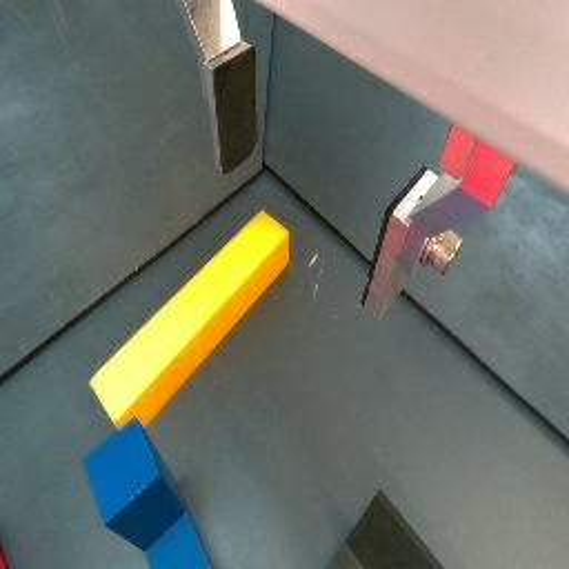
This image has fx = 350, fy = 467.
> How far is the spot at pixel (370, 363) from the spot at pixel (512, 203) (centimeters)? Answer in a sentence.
The distance separating the spot at pixel (370, 363) and the spot at pixel (512, 203) is roughly 16.1 cm.
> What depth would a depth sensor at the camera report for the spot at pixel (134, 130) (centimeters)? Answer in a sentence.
The spot at pixel (134, 130) appears at a camera distance of 35.3 cm.
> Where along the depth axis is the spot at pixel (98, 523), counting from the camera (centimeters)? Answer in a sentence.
By my estimate, the spot at pixel (98, 523) is 25.7 cm from the camera.
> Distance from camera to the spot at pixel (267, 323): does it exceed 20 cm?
yep
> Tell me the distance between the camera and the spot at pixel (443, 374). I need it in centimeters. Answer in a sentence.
Relative to the camera, the spot at pixel (443, 374) sits at a depth of 31.7 cm.
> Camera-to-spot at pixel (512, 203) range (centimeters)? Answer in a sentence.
In camera coordinates, the spot at pixel (512, 203) has a depth of 29.7 cm.
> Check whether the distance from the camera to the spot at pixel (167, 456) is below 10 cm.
nope
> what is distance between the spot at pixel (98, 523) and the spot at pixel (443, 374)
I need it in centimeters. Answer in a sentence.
As the crow flies, the spot at pixel (98, 523) to the spot at pixel (443, 374) is 30.0 cm.
